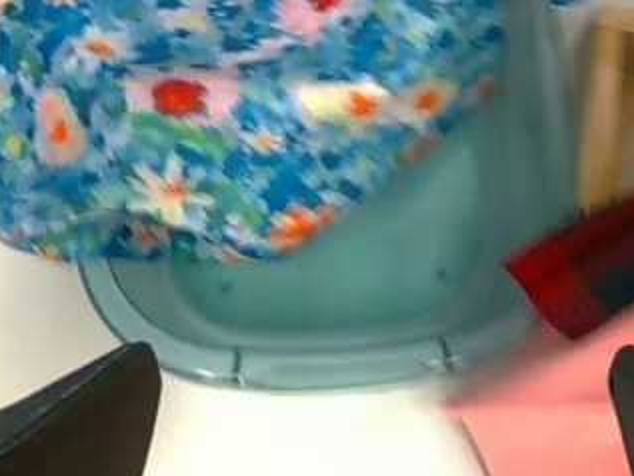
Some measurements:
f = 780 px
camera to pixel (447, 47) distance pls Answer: Roughly 377 mm
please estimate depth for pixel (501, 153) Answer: Roughly 464 mm
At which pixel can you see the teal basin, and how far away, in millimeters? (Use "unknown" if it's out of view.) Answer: (359, 305), 437 mm
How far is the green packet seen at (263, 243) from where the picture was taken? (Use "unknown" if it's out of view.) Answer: unknown
